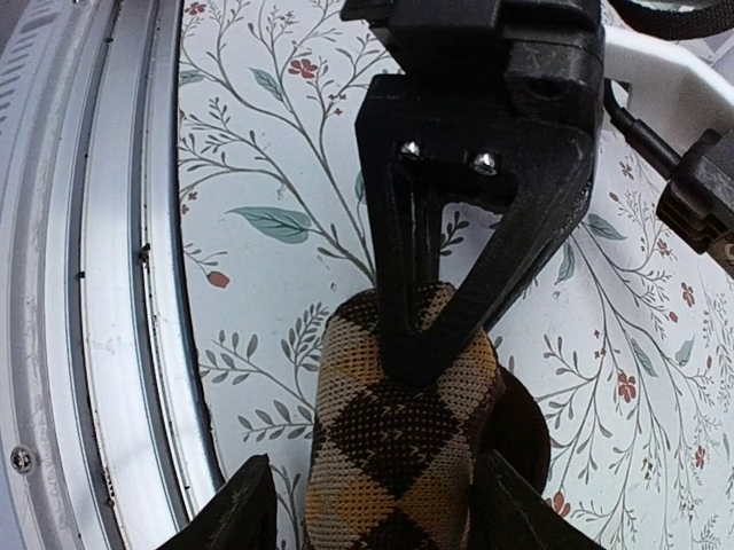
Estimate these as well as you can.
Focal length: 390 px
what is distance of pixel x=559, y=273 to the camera 17 centimeters
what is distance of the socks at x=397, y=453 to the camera 9 centimeters
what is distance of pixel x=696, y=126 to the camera 8 centimeters
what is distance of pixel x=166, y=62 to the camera 17 centimeters
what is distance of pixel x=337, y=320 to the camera 12 centimeters
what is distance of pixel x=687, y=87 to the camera 7 centimeters
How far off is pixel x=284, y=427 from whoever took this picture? 13 centimeters
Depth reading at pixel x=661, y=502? 14 centimeters
